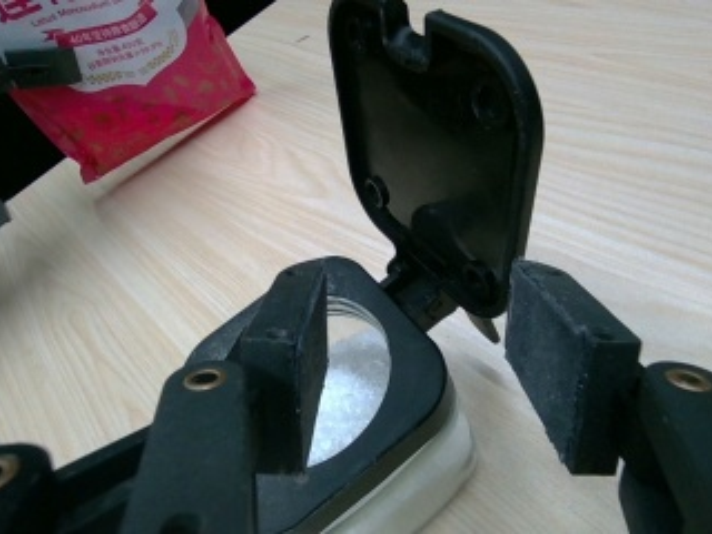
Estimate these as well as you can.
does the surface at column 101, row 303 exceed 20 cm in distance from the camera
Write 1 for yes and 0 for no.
1

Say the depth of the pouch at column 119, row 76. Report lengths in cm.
about 35.3 cm

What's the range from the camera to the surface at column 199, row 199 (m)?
about 0.364 m

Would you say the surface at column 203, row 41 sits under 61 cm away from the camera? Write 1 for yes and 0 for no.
1

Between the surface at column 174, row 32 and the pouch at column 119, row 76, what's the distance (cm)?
about 5.1 cm

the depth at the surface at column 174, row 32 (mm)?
about 356 mm

